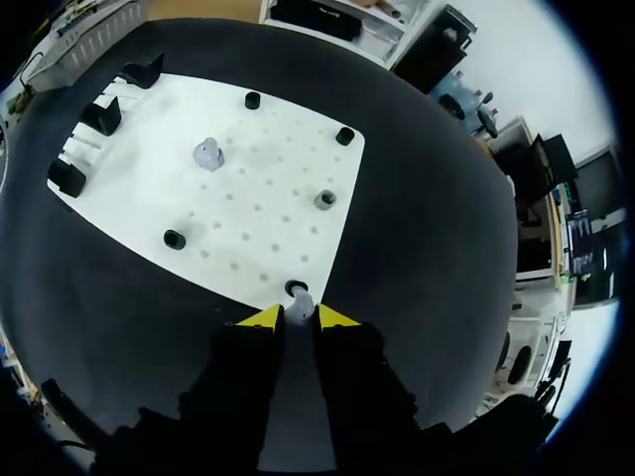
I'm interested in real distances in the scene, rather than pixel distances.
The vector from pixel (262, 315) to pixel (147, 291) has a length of 0.087 m.
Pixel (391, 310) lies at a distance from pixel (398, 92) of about 0.262 m.
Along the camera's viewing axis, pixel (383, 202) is 0.166 m out.
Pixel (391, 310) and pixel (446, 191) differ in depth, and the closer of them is pixel (391, 310).
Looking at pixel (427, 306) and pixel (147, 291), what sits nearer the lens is pixel (147, 291).
